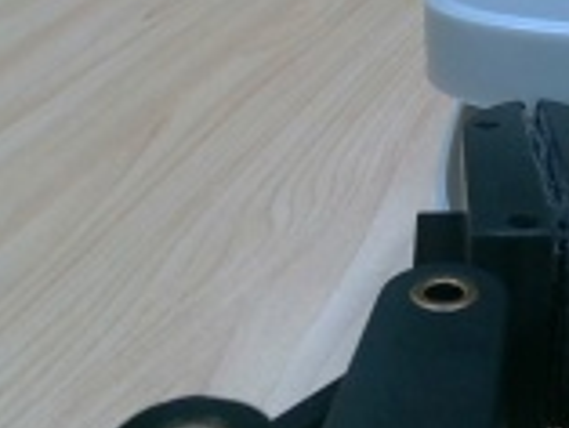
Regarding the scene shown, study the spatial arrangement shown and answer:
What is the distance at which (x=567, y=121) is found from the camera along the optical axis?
101 millimetres

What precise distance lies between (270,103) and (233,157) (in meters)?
0.031

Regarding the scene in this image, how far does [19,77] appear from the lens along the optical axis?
37.9cm

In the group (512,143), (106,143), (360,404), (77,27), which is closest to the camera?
(360,404)

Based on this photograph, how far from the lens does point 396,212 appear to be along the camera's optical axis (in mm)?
273

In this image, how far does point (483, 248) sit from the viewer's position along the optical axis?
0.081 meters

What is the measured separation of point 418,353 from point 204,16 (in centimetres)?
33.1

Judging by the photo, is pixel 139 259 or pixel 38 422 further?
pixel 139 259

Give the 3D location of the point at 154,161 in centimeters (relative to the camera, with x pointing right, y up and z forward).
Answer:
(-4.7, 2.1, 32.2)

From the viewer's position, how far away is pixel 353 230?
0.895 feet

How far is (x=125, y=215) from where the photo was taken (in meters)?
0.306

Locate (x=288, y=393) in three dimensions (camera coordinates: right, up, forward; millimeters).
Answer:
(2, -53, 240)

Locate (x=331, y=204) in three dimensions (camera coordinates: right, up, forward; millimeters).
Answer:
(18, 3, 283)

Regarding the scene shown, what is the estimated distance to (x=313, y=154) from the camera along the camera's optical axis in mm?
302

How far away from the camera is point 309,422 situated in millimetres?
73

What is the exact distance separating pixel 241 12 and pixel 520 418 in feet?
1.033

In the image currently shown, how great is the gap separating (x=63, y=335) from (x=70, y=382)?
0.063ft

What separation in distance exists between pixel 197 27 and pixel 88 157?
8.3cm

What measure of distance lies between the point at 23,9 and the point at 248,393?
258 millimetres

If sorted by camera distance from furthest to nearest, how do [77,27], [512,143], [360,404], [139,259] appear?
1. [77,27]
2. [139,259]
3. [512,143]
4. [360,404]

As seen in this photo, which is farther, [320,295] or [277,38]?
[277,38]

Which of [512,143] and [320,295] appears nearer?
[512,143]

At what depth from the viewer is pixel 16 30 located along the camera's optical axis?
0.407 meters
